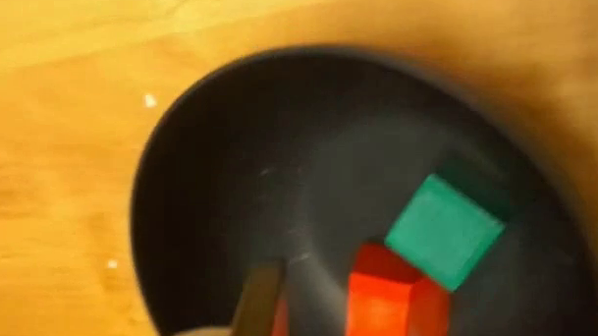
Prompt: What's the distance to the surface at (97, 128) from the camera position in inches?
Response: 13.7

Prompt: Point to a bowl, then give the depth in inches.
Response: (334, 122), 10.9 inches

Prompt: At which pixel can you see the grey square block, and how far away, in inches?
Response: can't see any grey square block

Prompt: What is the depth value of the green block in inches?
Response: 9.9

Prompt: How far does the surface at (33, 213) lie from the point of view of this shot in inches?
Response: 15.5

